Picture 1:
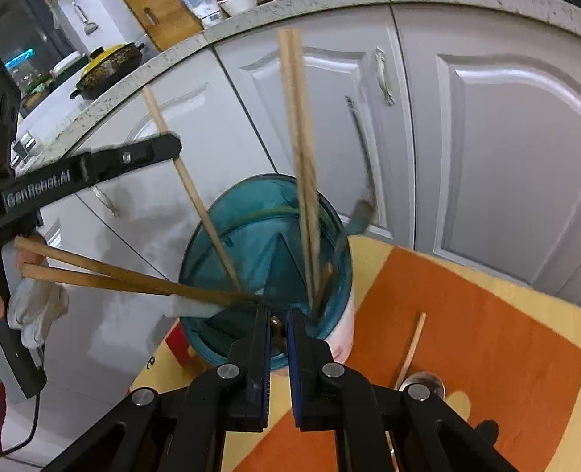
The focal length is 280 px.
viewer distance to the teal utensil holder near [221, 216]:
19.9cm
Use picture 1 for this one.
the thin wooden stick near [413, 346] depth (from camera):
21.1cm
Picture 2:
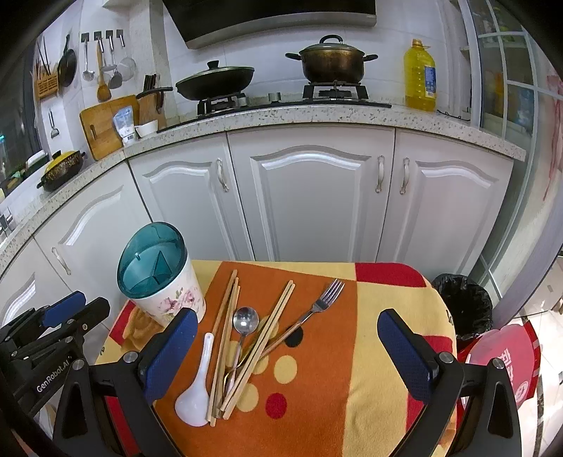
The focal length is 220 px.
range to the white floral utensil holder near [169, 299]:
25.1cm
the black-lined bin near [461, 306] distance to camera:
58.4cm
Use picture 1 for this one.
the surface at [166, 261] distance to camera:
66.0cm
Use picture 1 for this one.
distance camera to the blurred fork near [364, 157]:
59.1cm
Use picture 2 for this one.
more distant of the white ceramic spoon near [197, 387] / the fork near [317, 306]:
the fork
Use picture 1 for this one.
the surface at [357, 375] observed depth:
7.7cm
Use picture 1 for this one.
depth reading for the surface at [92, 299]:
51.9cm
